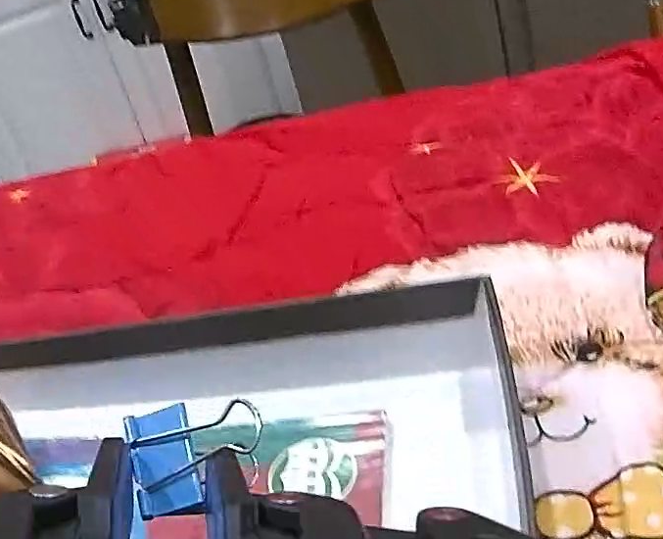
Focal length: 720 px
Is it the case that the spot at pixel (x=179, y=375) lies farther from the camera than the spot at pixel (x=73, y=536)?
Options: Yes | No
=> Yes
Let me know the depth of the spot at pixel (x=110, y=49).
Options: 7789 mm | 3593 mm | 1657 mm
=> 1657 mm
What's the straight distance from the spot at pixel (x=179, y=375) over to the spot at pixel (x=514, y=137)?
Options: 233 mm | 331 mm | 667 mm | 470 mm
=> 233 mm
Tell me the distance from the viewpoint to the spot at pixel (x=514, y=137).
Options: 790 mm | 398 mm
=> 398 mm
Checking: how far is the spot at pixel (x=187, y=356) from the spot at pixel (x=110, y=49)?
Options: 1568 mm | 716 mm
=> 1568 mm
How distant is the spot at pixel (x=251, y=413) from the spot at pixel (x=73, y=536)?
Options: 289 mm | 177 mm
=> 177 mm
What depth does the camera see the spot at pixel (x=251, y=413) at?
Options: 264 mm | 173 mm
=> 264 mm
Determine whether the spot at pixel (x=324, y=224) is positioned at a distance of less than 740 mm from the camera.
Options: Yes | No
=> Yes
